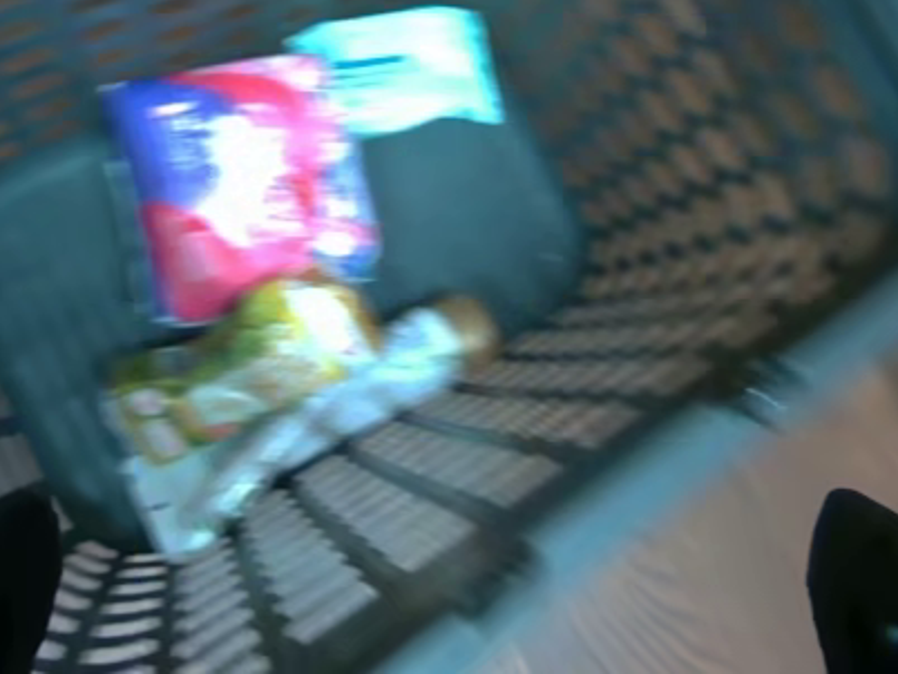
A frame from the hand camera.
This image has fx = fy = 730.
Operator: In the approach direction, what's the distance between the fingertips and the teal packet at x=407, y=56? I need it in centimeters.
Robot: 40.1 centimeters.
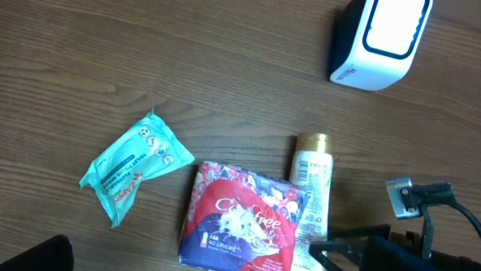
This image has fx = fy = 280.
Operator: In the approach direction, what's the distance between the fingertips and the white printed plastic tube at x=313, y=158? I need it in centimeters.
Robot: 23.2 centimeters.
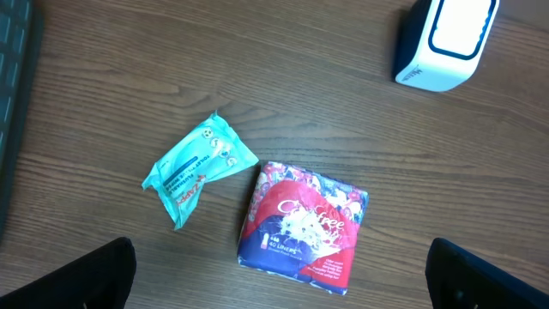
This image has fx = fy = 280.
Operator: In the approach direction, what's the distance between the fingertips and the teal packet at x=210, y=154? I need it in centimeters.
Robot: 22.4 centimeters.
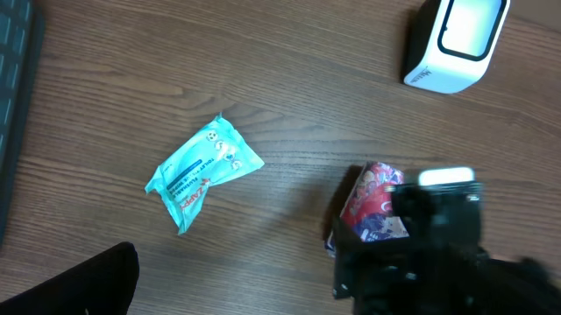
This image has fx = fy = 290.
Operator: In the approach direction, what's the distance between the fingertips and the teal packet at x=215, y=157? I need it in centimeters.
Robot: 22.4 centimeters.
